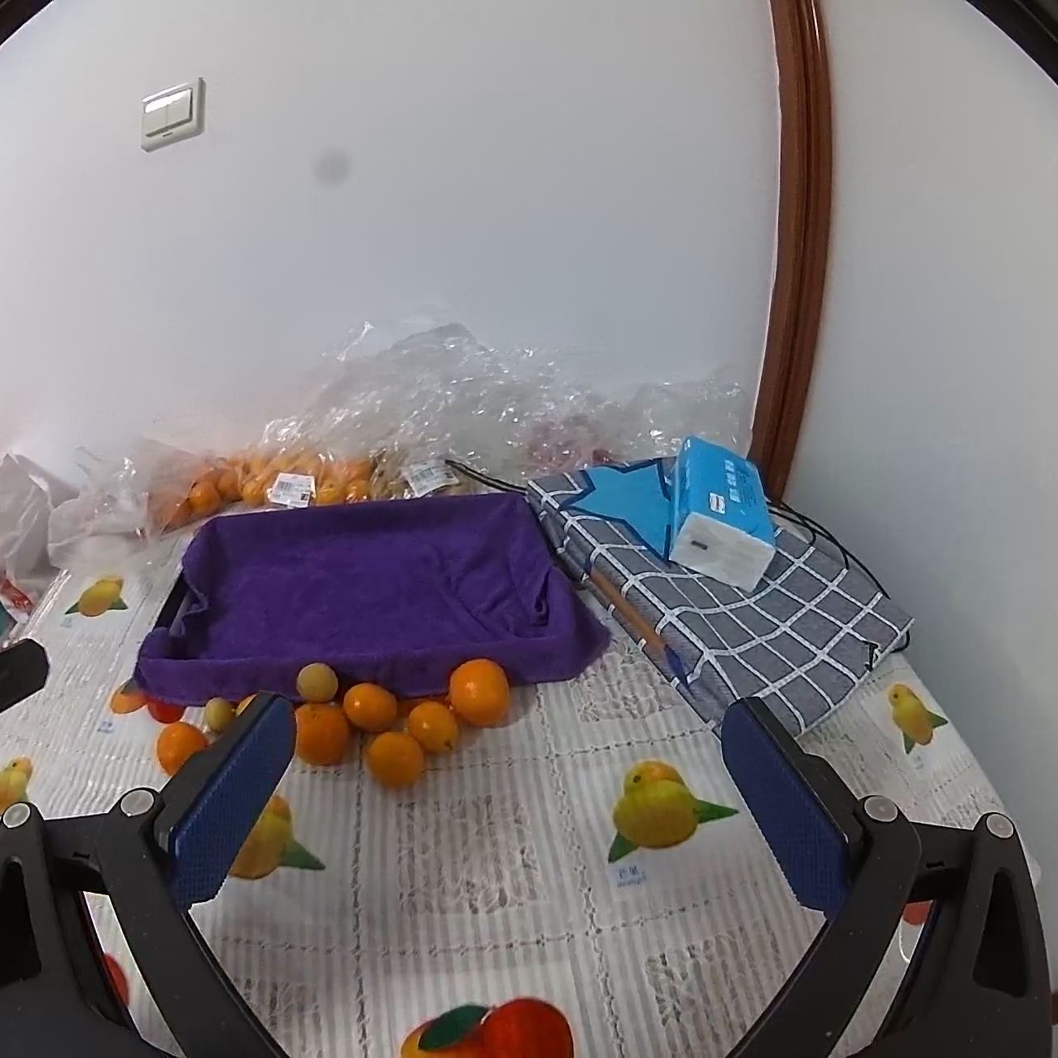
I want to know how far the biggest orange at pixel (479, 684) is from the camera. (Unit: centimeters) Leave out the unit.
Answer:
30.8
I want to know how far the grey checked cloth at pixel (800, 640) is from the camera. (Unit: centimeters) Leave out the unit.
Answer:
35.9
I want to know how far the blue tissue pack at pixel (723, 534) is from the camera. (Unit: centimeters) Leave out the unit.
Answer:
39.2
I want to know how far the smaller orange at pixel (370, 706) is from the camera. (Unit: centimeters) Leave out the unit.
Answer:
30.1
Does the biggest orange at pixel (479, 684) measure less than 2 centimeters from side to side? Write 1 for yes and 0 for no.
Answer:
0
